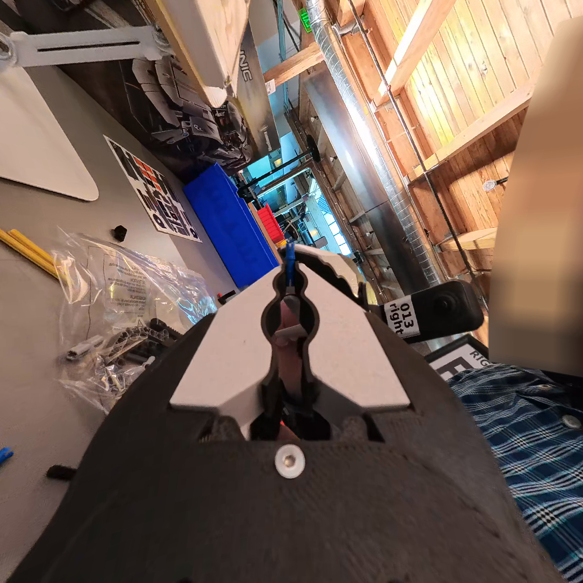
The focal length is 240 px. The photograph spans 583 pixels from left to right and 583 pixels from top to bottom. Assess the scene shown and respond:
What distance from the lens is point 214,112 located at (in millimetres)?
471

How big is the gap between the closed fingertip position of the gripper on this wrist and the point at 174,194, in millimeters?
452

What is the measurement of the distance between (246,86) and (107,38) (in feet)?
1.024

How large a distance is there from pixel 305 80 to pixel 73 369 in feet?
18.118

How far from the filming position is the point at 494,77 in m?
2.453

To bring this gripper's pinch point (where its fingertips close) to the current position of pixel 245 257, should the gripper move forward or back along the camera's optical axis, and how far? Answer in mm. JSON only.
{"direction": "forward", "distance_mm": 423}

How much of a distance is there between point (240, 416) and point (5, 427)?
129 mm

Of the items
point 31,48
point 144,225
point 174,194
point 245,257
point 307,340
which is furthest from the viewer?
point 245,257

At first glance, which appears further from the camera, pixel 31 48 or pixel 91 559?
pixel 31 48

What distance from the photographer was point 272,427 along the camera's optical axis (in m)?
0.228

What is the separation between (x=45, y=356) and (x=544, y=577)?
0.689 feet

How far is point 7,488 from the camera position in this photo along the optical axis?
0.104 meters

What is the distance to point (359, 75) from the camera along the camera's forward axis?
392.6 cm

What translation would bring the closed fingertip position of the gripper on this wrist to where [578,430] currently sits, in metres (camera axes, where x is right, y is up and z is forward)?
(0.256, -0.139, 0.066)

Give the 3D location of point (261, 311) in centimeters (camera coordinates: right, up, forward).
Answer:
(-1.2, -0.8, 9.5)

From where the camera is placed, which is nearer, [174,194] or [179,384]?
[179,384]

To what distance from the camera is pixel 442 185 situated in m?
3.823

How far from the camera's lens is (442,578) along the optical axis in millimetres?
36

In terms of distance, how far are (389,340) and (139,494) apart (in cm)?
7.4

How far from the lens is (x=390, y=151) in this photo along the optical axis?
12.299ft

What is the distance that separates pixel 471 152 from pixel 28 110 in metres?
4.098

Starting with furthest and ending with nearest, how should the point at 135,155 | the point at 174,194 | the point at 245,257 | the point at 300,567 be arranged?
the point at 245,257, the point at 174,194, the point at 135,155, the point at 300,567

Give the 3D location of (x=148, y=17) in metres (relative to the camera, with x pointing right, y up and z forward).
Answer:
(-0.184, 0.352, 0.314)

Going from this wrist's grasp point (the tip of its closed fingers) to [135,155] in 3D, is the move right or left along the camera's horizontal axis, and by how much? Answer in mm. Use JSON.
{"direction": "left", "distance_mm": 259}

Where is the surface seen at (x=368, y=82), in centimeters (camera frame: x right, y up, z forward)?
(121.9, 332.8, 388.8)

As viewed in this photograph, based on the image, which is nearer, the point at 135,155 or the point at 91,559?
the point at 91,559

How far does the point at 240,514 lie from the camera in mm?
42
